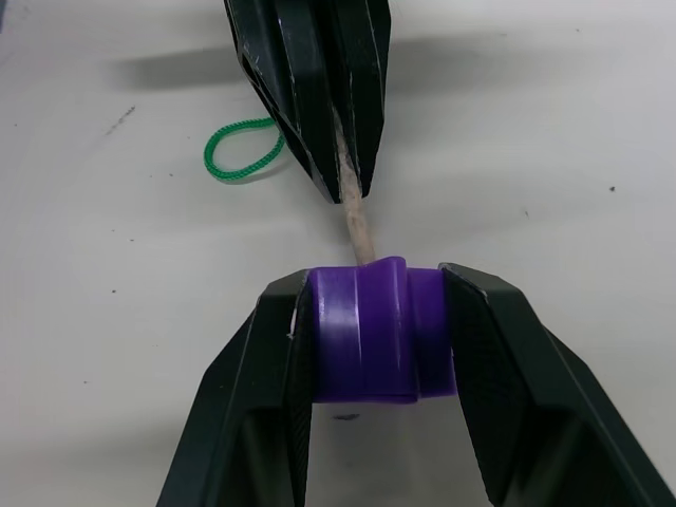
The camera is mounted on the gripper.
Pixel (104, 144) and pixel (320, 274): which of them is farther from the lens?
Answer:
The more distant is pixel (104, 144).
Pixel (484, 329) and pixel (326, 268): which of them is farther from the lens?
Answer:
The more distant is pixel (326, 268).
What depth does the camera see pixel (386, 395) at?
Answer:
Pixel (386, 395) sits about 3.2 inches away.
